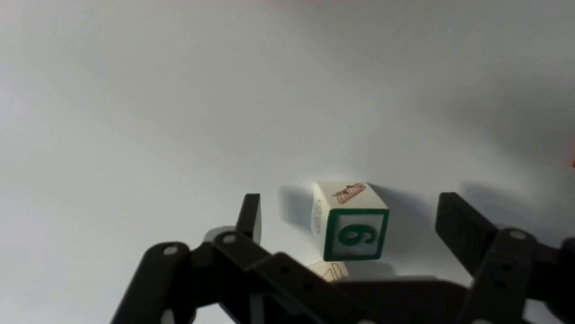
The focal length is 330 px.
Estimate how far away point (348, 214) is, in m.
0.16
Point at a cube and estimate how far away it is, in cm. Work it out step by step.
Pixel: (350, 212)
Opposite edges: (350, 182), (350, 260)
Size in the image = 260 − 182 = 78 px
True size ≈ 4.1 cm
Distance = focal length × true size / size in the image = 330 × 4.1 / 78 = 17.3 cm
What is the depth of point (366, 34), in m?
0.15
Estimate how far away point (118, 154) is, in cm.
15.8
